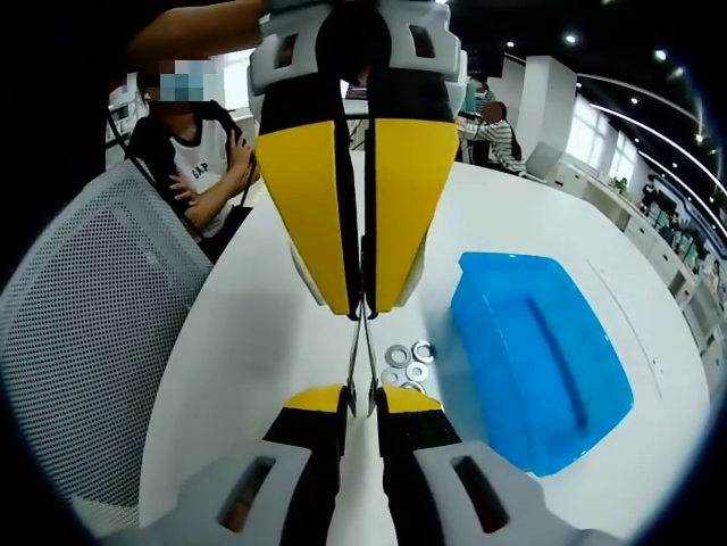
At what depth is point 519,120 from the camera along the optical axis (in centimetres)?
271.6

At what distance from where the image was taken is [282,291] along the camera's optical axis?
207 millimetres

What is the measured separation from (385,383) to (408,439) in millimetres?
92

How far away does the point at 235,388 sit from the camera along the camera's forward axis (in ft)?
0.447

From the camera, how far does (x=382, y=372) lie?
158 millimetres

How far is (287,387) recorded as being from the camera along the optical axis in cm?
14.4

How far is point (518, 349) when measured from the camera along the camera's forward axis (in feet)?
0.560

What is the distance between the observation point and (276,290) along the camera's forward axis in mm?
208

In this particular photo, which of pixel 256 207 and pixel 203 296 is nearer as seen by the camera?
pixel 203 296

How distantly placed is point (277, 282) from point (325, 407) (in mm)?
157

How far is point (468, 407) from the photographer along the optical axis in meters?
0.138

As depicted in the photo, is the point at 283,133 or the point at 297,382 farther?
the point at 297,382

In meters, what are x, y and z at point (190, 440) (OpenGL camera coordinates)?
(-0.116, -0.108, -0.099)

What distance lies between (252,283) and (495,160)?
7.678 feet

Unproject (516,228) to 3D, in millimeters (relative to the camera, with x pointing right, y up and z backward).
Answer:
(255, 85, -342)

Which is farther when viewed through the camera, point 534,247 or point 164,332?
point 534,247

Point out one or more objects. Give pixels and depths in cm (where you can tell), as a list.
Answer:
- container (534,353): 16.7 cm
- thin metal tweezers (352,358)

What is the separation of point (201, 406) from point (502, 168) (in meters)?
2.314
